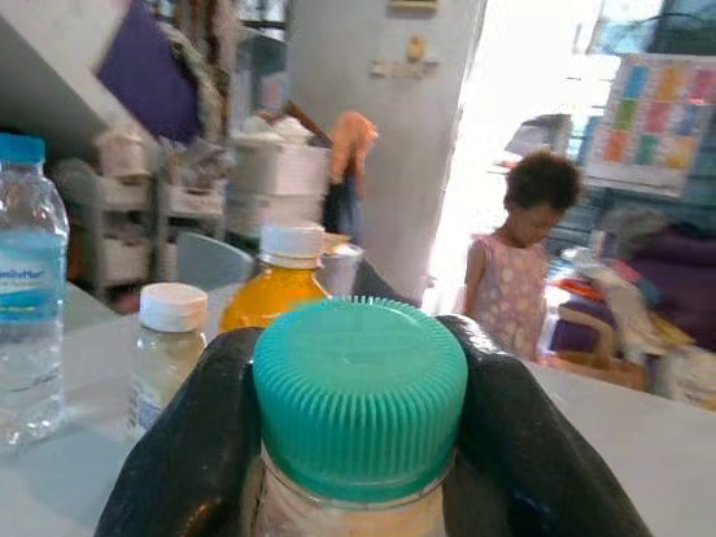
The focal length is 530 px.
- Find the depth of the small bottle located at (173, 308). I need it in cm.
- 30.9 centimeters.
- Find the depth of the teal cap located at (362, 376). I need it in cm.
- 7.0 centimeters.
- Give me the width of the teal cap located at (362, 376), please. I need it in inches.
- 1.1 inches.
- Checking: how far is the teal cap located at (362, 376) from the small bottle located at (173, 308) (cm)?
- 25.3 centimeters.
